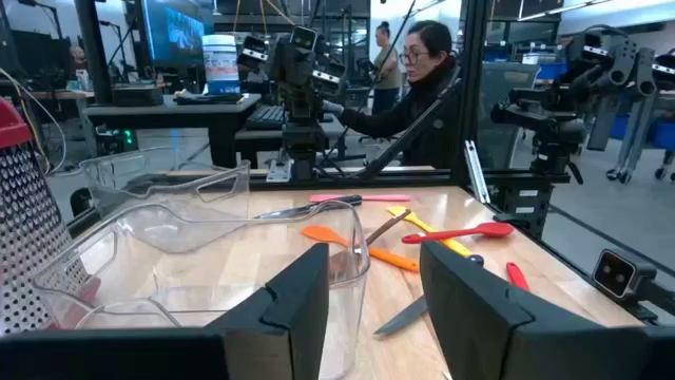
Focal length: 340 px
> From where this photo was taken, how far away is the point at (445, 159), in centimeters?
85.2 cm
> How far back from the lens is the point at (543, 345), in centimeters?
5.0 cm
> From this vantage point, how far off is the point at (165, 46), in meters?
0.987 m
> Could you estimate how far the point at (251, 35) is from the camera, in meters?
0.582 m
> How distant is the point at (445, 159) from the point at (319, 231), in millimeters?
445 mm
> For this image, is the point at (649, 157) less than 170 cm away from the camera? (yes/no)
no
